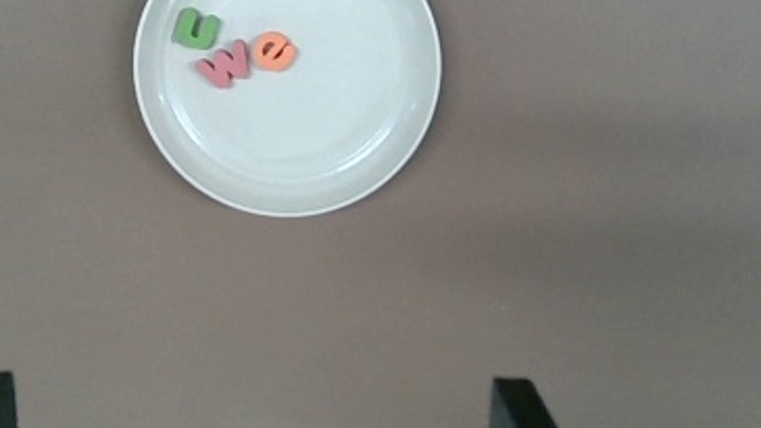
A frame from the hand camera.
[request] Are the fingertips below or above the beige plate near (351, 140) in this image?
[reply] The fingertips appear below the beige plate near (351, 140) in the image.
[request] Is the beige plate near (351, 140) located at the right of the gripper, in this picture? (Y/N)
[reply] Y
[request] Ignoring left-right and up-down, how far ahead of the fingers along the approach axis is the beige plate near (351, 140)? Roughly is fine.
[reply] Projected onto the approach axis, the distance from the fingertips to the beige plate near (351, 140) comes to 0.39 m.
